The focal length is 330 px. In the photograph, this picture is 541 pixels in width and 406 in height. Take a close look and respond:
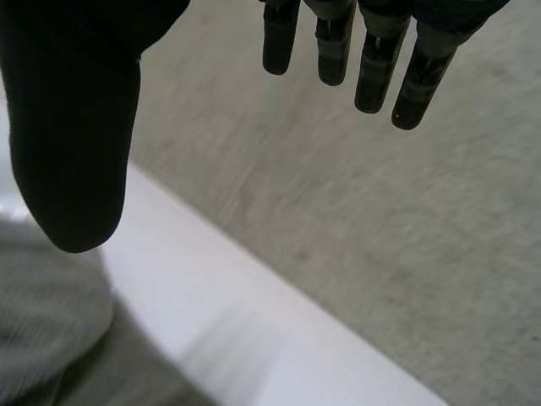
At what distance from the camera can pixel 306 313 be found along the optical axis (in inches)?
26.88

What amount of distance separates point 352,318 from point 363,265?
0.398ft

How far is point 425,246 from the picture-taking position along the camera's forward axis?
2.114ft

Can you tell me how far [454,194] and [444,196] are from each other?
0.02 metres

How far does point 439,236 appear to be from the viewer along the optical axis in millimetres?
634

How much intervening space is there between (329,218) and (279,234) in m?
0.12

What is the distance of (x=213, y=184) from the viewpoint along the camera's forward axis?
0.78m

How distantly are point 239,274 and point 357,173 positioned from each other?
1.032 feet

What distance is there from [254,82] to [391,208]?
0.39 meters

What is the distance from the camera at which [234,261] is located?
0.71 metres

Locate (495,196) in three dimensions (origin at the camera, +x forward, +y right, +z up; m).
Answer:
(0.593, 0.410, 0.006)

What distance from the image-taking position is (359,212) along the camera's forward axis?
68.0 centimetres

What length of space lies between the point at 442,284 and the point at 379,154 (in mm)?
280

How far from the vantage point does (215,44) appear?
74.0cm

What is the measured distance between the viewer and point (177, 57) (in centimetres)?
77.4

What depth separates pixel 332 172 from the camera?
2.263 ft

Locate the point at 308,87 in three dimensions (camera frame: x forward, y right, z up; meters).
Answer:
(0.686, 0.084, 0.232)

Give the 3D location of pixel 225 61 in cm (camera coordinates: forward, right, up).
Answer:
(73.7, -9.4, 30.8)
